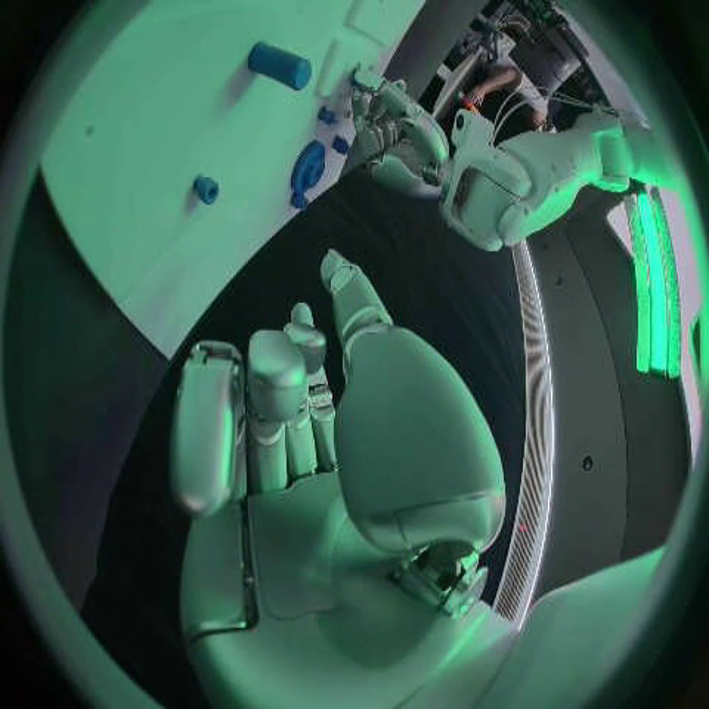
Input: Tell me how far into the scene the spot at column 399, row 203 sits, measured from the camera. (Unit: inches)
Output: 39.9 in.
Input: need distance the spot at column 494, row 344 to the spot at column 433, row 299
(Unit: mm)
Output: 528 mm.
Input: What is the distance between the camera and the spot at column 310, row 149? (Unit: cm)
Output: 18.7 cm.
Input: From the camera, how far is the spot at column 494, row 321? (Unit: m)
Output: 1.094 m.
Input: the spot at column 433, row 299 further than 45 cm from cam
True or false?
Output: True.
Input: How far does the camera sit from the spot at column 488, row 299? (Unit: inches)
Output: 44.8 in.
